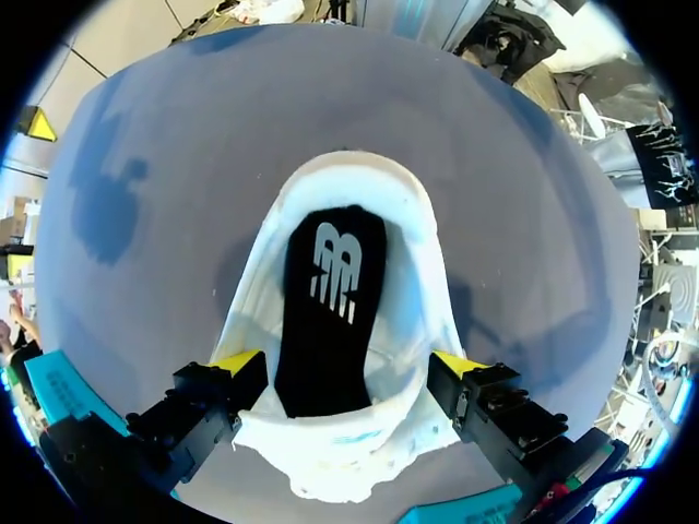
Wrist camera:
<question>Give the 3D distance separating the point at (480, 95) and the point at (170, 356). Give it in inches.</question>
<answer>18.0in</answer>
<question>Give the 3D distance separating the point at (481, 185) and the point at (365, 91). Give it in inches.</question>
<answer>5.8in</answer>
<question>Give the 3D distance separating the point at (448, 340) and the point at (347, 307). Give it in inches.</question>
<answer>2.6in</answer>
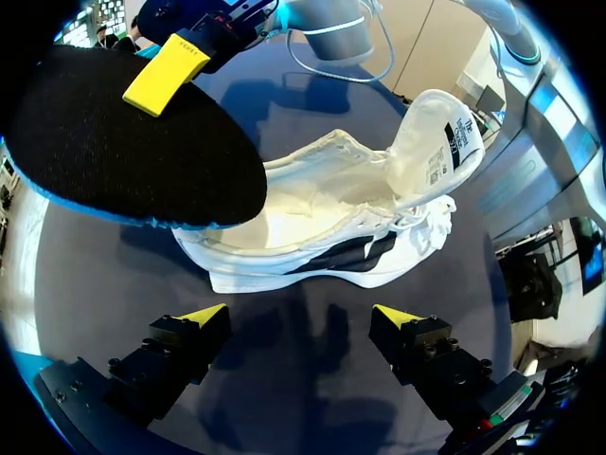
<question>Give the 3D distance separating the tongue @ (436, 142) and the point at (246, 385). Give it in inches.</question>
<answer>10.0in</answer>
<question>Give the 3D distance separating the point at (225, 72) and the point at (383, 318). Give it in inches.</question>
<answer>23.9in</answer>
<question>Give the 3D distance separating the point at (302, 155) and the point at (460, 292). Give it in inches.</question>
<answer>11.0in</answer>
